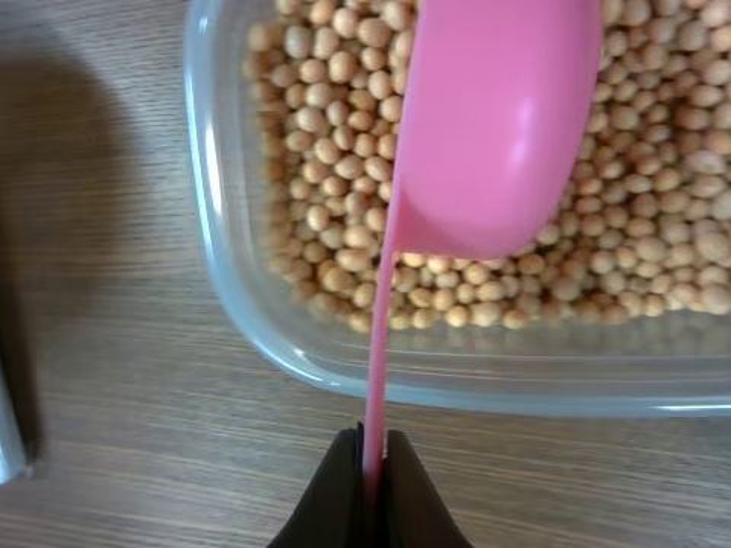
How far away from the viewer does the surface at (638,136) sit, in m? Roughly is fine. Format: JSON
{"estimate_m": 0.14}
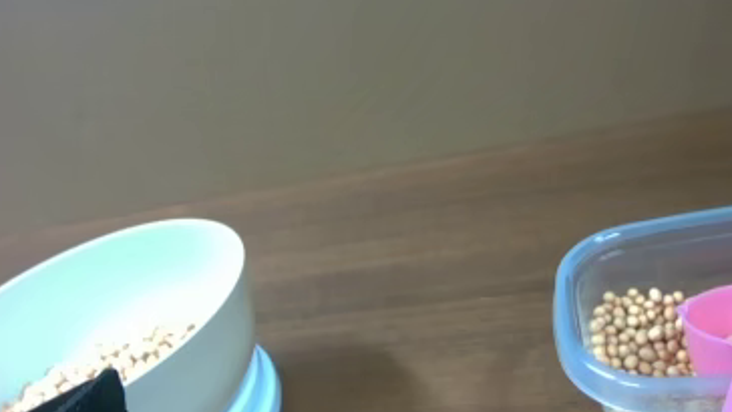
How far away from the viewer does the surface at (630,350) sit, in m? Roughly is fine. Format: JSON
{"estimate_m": 0.30}
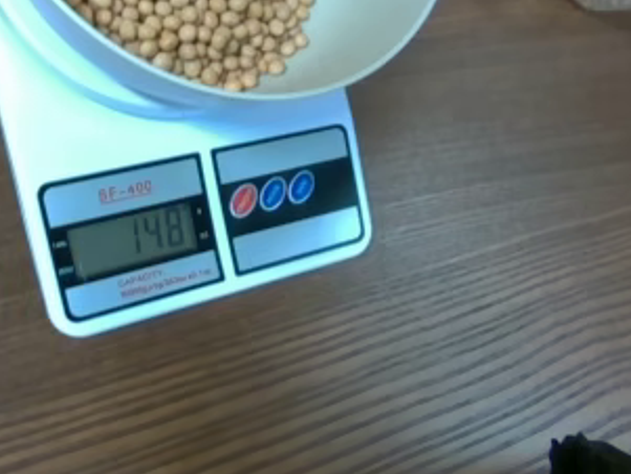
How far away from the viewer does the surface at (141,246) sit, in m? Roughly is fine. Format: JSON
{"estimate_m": 0.27}
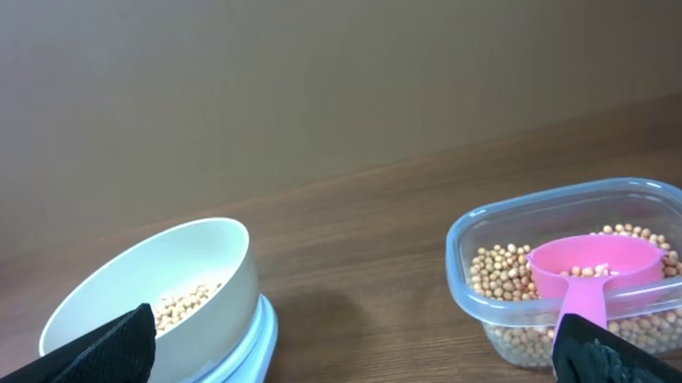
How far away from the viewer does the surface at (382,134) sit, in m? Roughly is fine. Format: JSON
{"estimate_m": 0.61}
